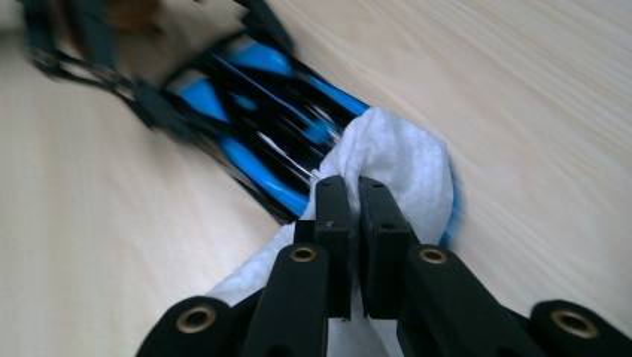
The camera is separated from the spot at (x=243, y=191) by 0.158 m.
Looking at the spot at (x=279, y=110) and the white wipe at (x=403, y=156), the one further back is the spot at (x=279, y=110).
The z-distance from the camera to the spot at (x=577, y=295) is 0.120 m.
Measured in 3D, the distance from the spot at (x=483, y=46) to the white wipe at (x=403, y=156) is 0.140 m.
